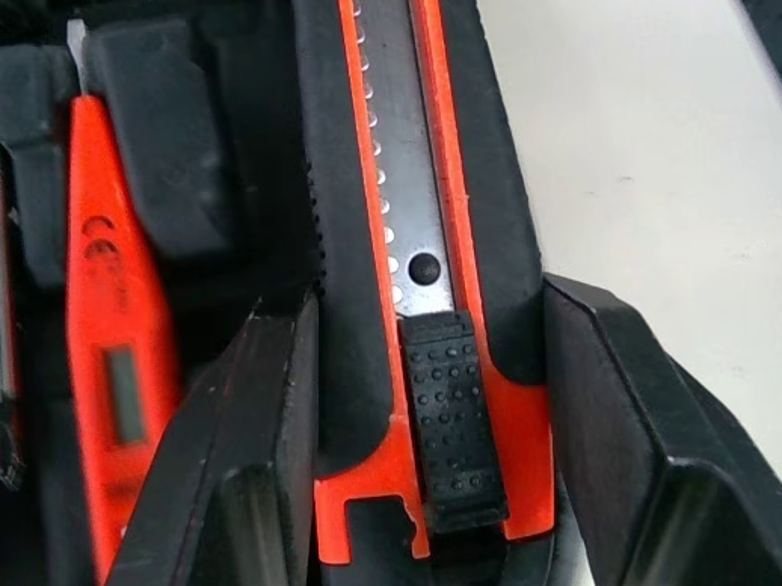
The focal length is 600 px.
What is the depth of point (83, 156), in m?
0.11
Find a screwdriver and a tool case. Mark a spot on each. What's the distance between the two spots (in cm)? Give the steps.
Screwdriver: pixel (118, 317), depth ≈ 9.9 cm
Tool case: pixel (384, 370), depth ≈ 9.6 cm
Gap in the image plane ≈ 4.5 cm
Depth gap = 9.9 − 9.6 = 0.3 cm
Distance = √(gap in the image plane² + depth gap²) = √(4.5² + 0.3²) = 4.5 cm
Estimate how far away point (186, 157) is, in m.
0.11
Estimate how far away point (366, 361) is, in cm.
9.6
